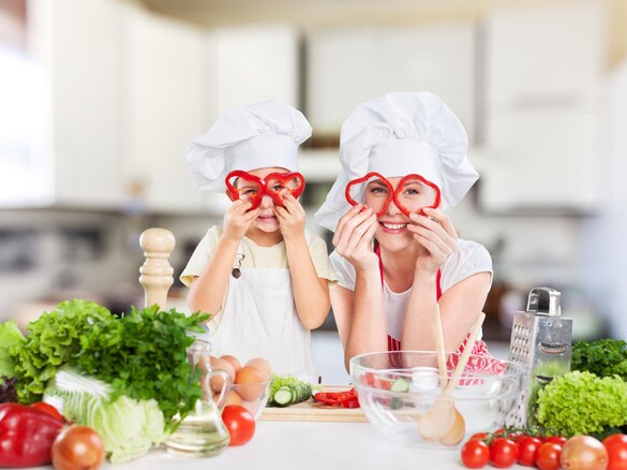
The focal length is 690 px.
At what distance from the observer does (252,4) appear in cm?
390

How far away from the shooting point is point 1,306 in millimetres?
2906

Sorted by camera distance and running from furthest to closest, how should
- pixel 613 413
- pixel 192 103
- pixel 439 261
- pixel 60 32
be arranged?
pixel 192 103 > pixel 60 32 > pixel 439 261 > pixel 613 413

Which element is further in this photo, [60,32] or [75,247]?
[75,247]

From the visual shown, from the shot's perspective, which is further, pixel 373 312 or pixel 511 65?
pixel 511 65

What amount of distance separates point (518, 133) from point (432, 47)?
577 millimetres

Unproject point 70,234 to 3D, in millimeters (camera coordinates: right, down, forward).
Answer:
(-1216, -3, 3454)

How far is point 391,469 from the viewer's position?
2.58 ft

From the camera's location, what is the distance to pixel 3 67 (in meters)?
2.62

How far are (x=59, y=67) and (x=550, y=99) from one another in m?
2.15

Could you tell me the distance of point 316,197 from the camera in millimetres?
3458

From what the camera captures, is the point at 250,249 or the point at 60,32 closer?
the point at 250,249

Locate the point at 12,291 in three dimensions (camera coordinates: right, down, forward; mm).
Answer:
(-1302, 243, 2988)

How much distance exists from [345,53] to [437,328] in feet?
8.82

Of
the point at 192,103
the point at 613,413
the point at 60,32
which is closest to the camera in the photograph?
the point at 613,413

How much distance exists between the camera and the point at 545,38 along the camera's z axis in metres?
3.18

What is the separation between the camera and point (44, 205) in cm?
281

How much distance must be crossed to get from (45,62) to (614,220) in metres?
2.52

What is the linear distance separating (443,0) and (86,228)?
2.23m

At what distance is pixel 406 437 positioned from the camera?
33.8 inches

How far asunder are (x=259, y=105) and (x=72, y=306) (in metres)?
0.40

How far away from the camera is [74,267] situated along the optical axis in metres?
3.48

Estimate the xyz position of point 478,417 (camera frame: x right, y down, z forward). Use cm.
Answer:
(20, 22, 85)
